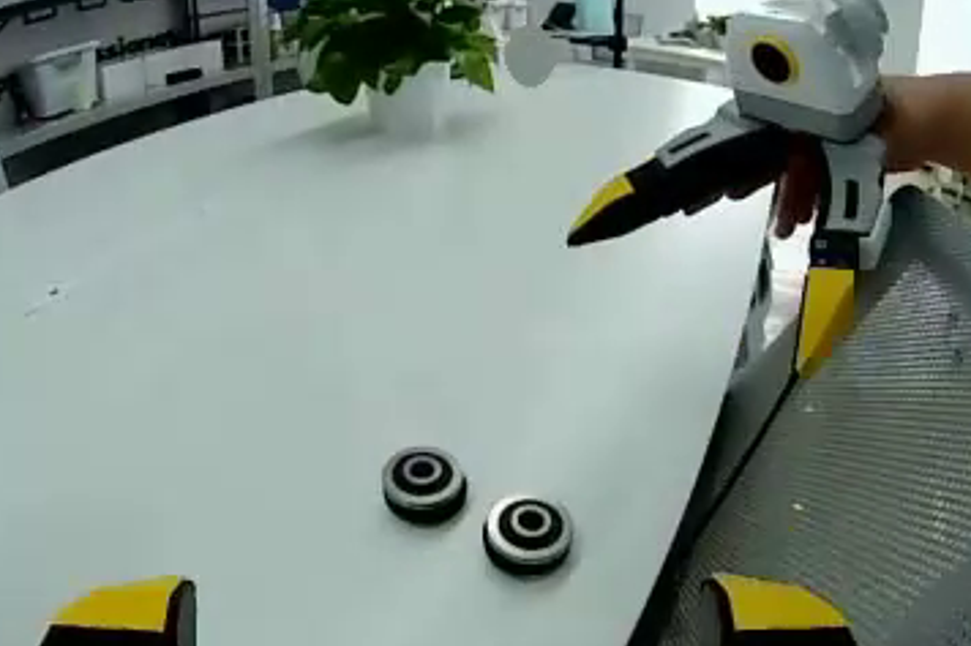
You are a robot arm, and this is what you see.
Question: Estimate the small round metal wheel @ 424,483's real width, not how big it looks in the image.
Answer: I'd say 4.2cm.

